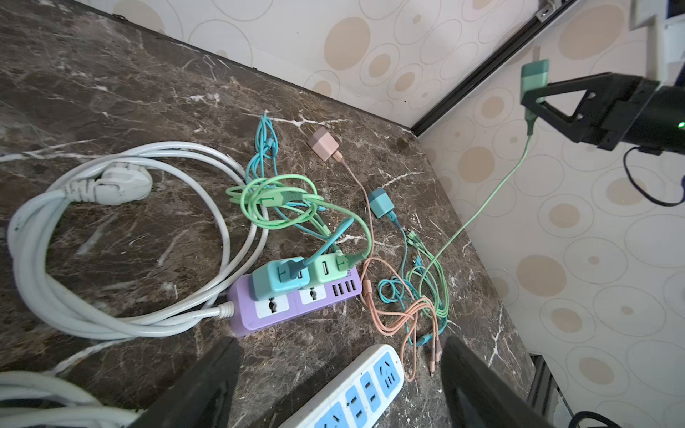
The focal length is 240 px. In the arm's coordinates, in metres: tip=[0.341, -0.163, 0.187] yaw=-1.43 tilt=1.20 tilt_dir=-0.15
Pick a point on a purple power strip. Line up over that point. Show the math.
Purple power strip: at (296, 301)
Going straight down, the gripper lands at: (216, 382)
Offset right in the picture ≈ 0.054 m
Offset up in the picture ≈ 0.066 m
Picture right, in the arm's axes = (cos(yaw), sin(yaw)) = (cos(-1.43), sin(-1.43)) = (0.140, -0.990)
Picture up, in the arm's axes = (-sin(yaw), cos(yaw)) = (0.990, 0.140)
Move = offset right × picture right + offset up × picture up = 0.054 × (0.140, -0.990) + 0.066 × (0.990, 0.140) = (0.073, -0.044) m
Goal = tip + move = (0.341, -0.163) + (0.073, -0.044) = (0.414, -0.207) m
Distance to move = √(0.073² + (-0.044)²) = 0.085 m
Lined up already (within 0.02 m)? 0.085 ≥ 0.02, so no
